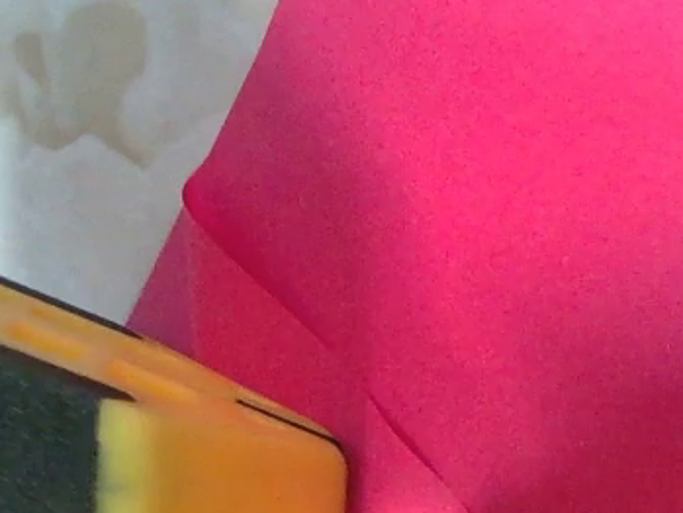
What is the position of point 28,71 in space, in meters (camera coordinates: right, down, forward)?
(-0.058, -0.034, 0.157)

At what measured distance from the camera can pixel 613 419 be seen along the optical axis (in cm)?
8.2

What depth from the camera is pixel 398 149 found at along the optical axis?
10.2cm

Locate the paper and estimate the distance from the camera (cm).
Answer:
(670, 204), 7.9 cm

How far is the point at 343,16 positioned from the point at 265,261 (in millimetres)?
36

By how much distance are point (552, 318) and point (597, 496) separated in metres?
0.02

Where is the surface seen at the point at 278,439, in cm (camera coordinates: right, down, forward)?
(-0.7, 2.2, 9.1)

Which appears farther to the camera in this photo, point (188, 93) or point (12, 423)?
point (188, 93)

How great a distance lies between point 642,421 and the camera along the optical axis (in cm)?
8.0

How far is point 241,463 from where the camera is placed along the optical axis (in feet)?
0.28

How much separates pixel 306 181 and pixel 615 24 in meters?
0.05

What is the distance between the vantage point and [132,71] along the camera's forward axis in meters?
0.14

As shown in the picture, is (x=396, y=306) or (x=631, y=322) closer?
(x=631, y=322)

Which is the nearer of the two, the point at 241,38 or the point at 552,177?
the point at 552,177

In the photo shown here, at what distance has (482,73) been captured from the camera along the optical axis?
0.09 metres

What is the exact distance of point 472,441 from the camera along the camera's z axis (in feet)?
0.31

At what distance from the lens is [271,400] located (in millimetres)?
114

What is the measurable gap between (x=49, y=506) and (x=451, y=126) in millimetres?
61
